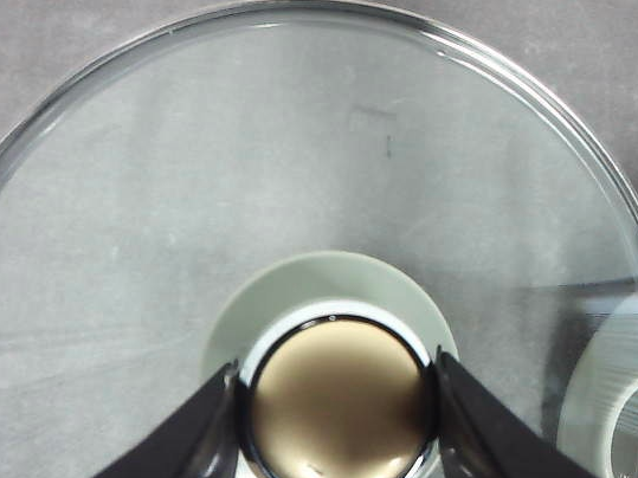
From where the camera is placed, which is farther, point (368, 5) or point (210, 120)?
point (210, 120)

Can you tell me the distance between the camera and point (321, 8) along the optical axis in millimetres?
178

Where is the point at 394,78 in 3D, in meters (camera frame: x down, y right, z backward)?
(-0.114, 0.054, -0.381)

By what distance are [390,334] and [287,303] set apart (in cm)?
3.3

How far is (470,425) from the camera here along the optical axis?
8.6 cm

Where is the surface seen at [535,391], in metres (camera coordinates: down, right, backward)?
(0.100, 0.143, -0.348)

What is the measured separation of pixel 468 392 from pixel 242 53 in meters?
0.340

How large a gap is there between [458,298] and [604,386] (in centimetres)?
10.0

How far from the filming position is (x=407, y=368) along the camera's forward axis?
0.111 meters

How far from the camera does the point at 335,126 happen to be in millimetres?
381

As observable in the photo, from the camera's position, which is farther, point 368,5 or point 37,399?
point 37,399

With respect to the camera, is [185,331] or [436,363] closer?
[436,363]

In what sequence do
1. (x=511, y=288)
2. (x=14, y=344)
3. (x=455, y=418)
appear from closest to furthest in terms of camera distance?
(x=455, y=418)
(x=14, y=344)
(x=511, y=288)

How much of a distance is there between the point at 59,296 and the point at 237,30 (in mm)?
245

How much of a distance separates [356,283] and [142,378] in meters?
0.261

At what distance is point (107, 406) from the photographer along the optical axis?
34.6 cm

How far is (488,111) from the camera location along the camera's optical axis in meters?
0.383

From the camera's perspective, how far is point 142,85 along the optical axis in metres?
0.376

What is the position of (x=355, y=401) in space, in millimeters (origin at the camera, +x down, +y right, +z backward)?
(32, 7, -105)

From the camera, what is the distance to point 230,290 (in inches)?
14.48

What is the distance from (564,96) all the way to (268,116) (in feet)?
0.684

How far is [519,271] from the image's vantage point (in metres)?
0.366

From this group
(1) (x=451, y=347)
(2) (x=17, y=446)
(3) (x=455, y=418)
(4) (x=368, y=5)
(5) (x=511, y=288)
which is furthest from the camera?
(5) (x=511, y=288)
